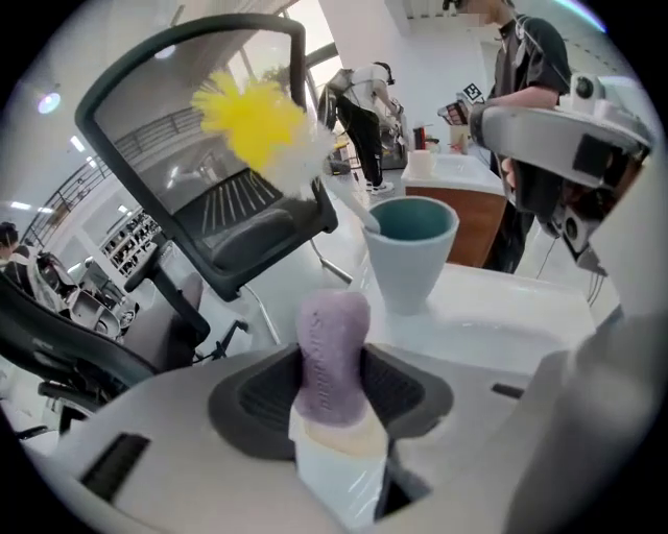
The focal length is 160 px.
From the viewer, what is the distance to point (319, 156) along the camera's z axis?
98 millimetres

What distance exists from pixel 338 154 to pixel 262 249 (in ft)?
9.817

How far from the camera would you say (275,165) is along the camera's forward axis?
3.91 inches

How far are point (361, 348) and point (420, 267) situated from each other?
76 mm

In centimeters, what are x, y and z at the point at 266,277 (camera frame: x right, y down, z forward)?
(-47.0, 7.5, 105.9)

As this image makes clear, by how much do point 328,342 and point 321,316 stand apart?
0.018 metres

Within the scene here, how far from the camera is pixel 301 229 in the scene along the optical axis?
0.460m

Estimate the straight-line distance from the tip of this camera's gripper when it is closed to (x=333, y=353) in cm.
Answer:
1.6

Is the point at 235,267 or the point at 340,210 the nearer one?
the point at 235,267

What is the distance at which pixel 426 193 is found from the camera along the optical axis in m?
0.508

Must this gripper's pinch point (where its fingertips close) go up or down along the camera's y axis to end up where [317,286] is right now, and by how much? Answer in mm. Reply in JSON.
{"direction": "down", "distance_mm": 57}

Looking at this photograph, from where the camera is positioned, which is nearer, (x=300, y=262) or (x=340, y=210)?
(x=300, y=262)

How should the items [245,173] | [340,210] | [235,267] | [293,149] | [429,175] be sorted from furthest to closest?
[340,210] > [429,175] > [235,267] > [245,173] > [293,149]

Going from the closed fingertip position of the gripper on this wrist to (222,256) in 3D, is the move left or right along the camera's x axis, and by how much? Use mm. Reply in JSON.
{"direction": "left", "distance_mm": 309}

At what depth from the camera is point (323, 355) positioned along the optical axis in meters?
0.098

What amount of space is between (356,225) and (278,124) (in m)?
1.277

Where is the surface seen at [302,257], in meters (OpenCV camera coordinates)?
(-0.227, -0.074, 1.125)

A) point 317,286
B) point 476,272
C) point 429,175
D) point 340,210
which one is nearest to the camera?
point 476,272

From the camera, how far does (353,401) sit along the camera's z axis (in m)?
0.096

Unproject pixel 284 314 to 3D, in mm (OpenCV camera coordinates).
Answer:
(-266, 257, 816)

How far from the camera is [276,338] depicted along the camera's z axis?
702 mm

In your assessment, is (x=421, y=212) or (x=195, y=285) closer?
(x=421, y=212)

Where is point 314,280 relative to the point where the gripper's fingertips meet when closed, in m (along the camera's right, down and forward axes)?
(-0.121, 0.024, 0.833)

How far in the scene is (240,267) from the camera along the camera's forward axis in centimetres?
39.3

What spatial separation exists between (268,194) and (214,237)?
0.188m

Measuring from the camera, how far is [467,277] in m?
0.188

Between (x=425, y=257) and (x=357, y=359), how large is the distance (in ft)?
0.289
